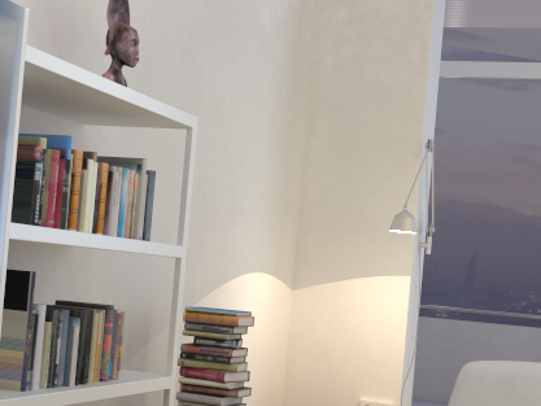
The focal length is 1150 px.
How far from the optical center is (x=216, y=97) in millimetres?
5537

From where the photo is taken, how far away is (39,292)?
13.2 ft

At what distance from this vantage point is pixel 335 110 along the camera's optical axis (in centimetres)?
692

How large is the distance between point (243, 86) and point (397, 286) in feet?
5.30

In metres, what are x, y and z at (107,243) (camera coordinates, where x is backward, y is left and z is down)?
(-3.50, 0.50, 0.12)

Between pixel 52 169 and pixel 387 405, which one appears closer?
pixel 52 169

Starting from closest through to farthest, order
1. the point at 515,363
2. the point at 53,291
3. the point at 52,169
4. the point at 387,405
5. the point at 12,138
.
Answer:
the point at 12,138, the point at 515,363, the point at 52,169, the point at 53,291, the point at 387,405

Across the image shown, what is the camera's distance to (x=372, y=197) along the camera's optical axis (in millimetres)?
6801

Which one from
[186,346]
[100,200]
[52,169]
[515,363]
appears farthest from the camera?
[186,346]

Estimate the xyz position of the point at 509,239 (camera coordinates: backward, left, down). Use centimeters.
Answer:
(-1441, -297, 46)

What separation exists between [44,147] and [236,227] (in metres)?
2.70

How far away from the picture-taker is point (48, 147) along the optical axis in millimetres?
3388

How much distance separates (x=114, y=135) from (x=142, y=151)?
0.26 metres

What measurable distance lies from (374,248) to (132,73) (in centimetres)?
254

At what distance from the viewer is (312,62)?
6.99 m

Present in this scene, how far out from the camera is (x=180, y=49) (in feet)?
16.7

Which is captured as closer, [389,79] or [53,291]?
[53,291]

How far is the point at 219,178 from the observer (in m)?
5.65

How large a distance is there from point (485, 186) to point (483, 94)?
1.13 metres

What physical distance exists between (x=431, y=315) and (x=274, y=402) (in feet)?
24.7

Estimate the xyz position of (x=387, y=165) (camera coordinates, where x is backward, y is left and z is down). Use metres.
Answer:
(-6.79, -0.68, -0.22)

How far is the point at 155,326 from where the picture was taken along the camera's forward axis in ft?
16.4

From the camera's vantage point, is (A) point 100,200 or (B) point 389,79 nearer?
(A) point 100,200
